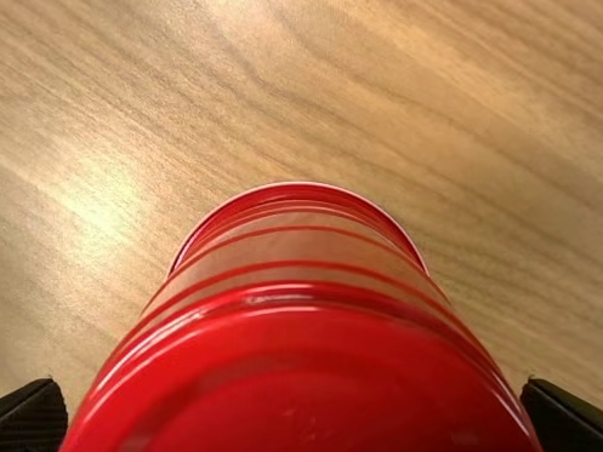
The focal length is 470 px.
<question>Which object has the greater depth, the point at (448,156) or the cup at (296,342)?</question>
<answer>The point at (448,156)</answer>
<question>the depth at the point at (504,89)? I need it in centimetres.</question>
<answer>~16.3 cm</answer>
<question>From where this photo was taken, how far away is the point at (45,196)? I need it in centimetres.</question>
<answer>~16.4 cm</answer>
<question>what is distance of the point at (314,143) to the camera
I need it in centimetres.</question>
<answer>~16.4 cm</answer>
